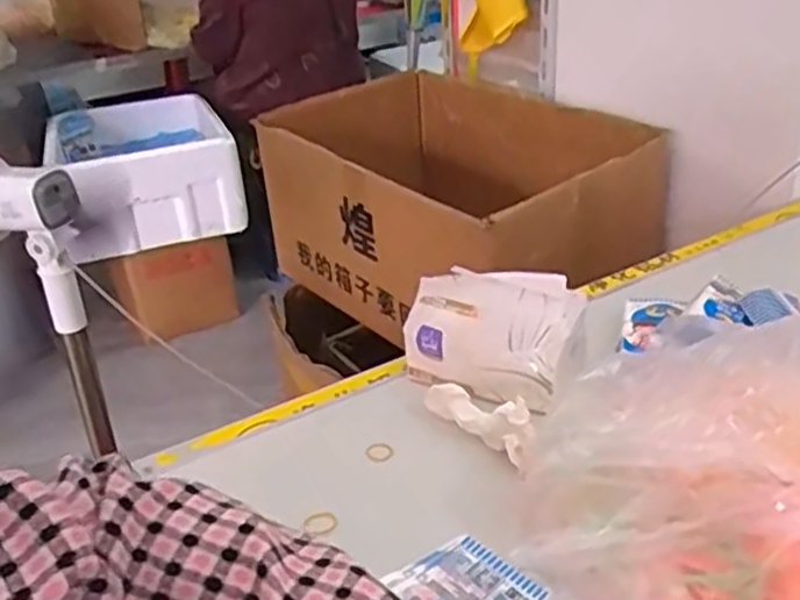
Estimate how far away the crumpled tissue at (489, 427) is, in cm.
59.1
